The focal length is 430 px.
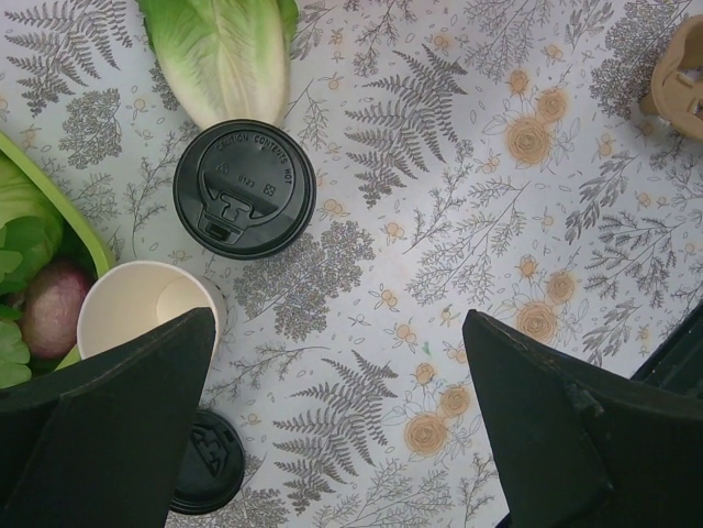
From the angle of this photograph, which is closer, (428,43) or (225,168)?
(225,168)

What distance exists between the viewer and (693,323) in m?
0.421

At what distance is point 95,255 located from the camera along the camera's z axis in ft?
0.964

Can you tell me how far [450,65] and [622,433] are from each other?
1.296 ft

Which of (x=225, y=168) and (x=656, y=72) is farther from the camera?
(x=656, y=72)

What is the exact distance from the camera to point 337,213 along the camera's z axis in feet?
1.275

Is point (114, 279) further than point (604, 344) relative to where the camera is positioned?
No

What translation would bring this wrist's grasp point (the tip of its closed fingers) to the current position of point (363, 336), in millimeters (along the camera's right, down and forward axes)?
(20, 44, 243)

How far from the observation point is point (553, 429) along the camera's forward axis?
87mm

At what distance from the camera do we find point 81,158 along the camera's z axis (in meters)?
0.369

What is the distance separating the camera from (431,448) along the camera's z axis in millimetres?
399

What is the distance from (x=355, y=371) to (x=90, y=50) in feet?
1.195

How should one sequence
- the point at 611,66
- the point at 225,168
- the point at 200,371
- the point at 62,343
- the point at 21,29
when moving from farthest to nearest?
the point at 611,66 → the point at 21,29 → the point at 62,343 → the point at 225,168 → the point at 200,371

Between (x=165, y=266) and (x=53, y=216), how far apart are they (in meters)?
0.100

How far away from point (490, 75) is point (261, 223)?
275 millimetres

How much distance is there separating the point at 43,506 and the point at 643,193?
0.496m

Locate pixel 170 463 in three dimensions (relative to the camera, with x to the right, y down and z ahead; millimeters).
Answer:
(-46, 52, 114)

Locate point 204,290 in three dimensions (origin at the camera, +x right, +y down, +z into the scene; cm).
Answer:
(-8.8, 1.5, 27.5)

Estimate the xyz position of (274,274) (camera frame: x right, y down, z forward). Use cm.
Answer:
(-6.1, 0.6, 38.5)

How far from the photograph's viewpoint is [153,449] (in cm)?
10.3

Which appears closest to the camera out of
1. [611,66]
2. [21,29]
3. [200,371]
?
[200,371]

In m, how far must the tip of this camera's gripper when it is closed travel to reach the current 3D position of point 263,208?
0.140

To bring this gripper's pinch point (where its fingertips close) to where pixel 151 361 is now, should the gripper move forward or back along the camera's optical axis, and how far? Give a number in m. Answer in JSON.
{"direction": "back", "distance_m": 0.048}

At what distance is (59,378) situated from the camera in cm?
8.5

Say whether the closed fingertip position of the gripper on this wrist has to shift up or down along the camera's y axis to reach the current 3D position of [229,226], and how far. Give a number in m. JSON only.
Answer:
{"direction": "up", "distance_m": 0.044}

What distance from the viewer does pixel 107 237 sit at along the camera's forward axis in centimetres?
37.2

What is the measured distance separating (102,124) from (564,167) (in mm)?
421
